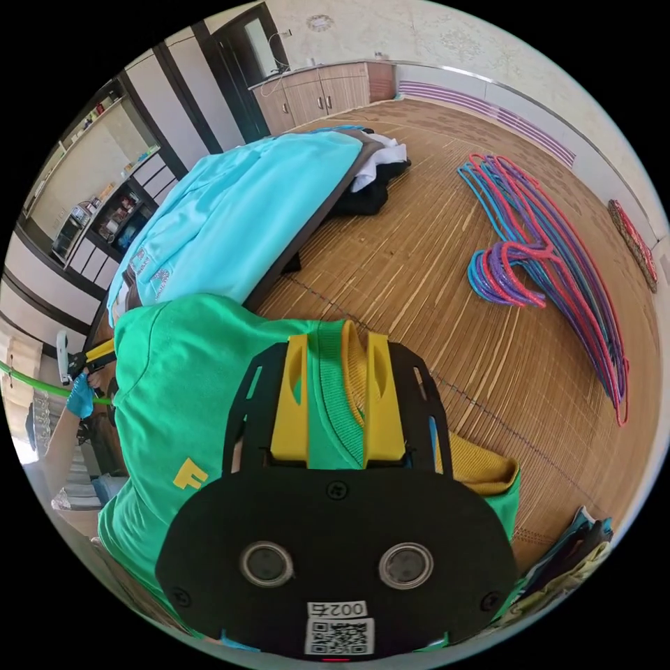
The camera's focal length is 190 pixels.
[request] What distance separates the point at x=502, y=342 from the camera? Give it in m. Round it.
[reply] 0.18 m.
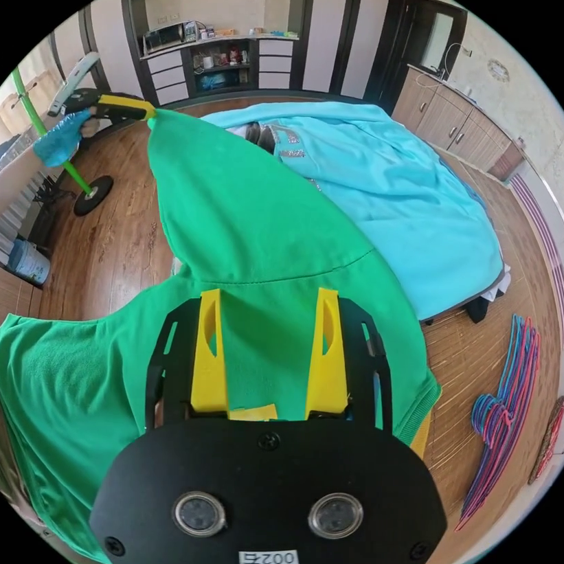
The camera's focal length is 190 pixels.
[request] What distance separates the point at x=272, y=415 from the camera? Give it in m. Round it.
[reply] 0.17 m.
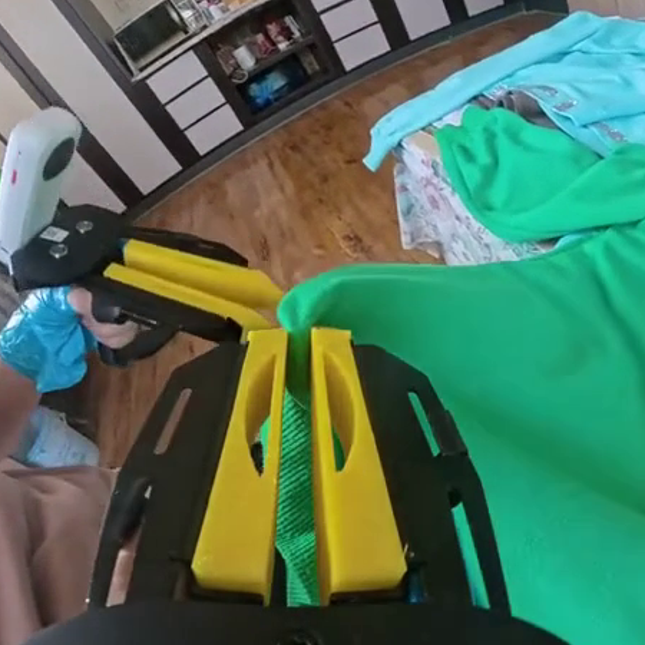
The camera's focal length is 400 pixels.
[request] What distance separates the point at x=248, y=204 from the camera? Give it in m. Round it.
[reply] 2.23 m.
